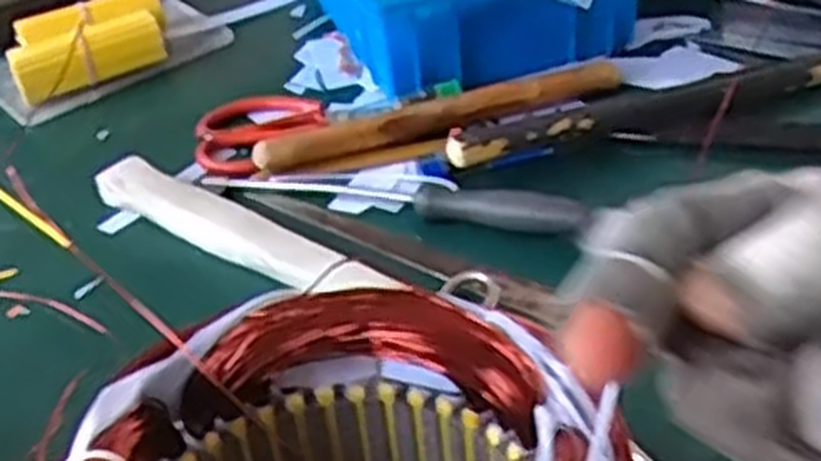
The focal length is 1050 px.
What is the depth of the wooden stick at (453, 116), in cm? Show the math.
Opposite edges: (252, 163), (622, 78)
True size ≈ 24.8 cm
Size in the image = sqrt((622 - 252)^2 + (163 - 78)^2) = 380 px
Depth = focal length * true size / size in the image = 1050 * 24.8 / 380 = 68.5 cm
